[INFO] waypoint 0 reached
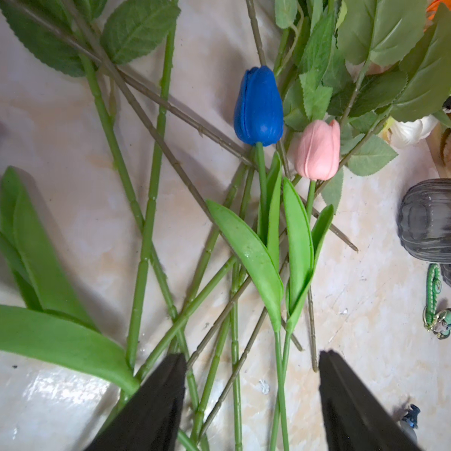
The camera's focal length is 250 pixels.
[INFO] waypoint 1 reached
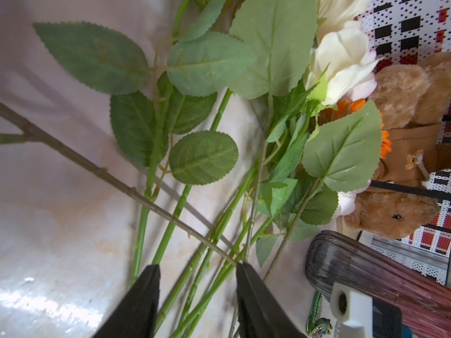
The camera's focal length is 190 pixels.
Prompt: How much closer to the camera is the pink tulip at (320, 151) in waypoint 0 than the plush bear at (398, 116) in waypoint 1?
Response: 114 millimetres

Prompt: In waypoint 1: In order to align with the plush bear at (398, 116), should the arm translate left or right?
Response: Right

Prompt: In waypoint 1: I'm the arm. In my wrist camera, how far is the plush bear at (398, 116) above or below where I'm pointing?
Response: Up by 19 millimetres

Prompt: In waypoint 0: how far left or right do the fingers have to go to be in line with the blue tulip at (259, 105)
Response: Right by 5 millimetres

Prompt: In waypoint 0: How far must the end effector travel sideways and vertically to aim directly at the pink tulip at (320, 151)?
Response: Right by 50 millimetres / up by 48 millimetres

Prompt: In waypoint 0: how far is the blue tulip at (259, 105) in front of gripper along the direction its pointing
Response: About 107 millimetres

